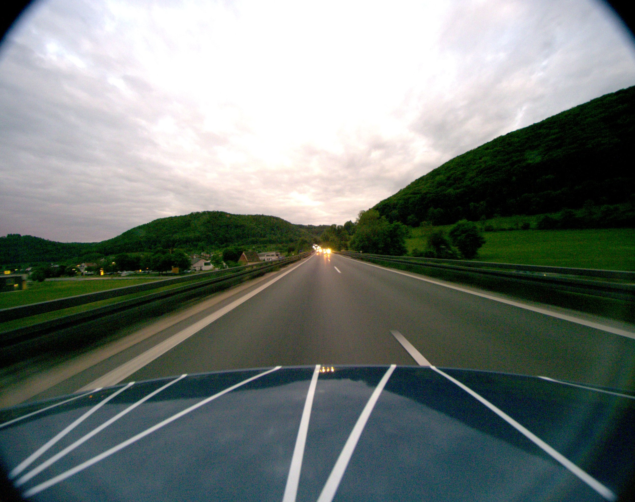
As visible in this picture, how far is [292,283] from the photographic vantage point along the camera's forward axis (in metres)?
11.7

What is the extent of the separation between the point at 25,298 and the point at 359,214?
289 ft

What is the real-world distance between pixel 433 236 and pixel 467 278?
75830 millimetres

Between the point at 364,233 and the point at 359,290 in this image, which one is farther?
the point at 364,233

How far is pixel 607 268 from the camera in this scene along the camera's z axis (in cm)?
4249

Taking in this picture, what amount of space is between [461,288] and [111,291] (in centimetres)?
7732

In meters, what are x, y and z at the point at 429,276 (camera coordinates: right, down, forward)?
(6.22, 1.27, 12.55)

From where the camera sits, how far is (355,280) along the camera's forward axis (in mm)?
12969

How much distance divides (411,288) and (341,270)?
32.4 feet

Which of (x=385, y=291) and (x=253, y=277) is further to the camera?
(x=253, y=277)

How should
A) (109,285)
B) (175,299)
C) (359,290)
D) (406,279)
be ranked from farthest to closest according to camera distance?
(109,285) → (406,279) → (359,290) → (175,299)

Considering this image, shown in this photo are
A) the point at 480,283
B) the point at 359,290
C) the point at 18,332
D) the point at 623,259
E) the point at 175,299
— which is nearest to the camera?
the point at 18,332

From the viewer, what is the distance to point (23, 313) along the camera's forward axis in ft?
105

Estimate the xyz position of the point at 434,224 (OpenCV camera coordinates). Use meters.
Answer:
(37.71, -9.48, 72.47)

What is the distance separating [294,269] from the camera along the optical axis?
20231 mm

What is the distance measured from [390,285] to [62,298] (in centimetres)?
7010

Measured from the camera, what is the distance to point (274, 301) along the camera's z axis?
7710mm

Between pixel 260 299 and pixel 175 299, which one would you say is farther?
pixel 260 299

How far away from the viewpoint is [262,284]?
1181 centimetres

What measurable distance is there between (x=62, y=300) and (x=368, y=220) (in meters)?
71.1

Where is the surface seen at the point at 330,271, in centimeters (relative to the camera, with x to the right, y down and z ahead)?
(101, 155, 1916)

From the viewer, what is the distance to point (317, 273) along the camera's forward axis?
53.6 feet

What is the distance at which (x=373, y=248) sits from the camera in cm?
6801
